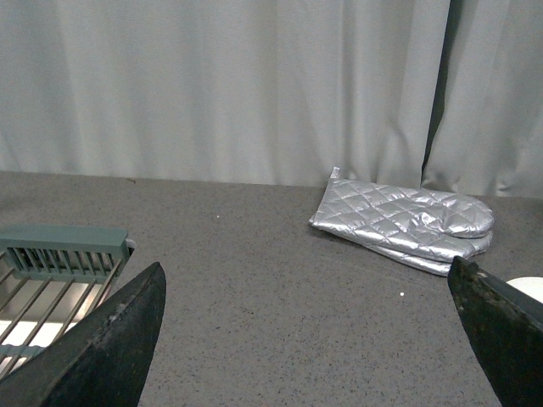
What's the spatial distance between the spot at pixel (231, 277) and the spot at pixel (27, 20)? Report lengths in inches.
20.2 in
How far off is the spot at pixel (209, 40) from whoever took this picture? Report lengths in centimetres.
52.6 cm
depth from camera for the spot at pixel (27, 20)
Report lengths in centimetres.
52.7 cm
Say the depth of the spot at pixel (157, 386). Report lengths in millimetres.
328 mm
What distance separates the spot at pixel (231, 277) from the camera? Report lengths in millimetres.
452 mm
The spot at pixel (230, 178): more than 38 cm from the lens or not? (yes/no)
yes
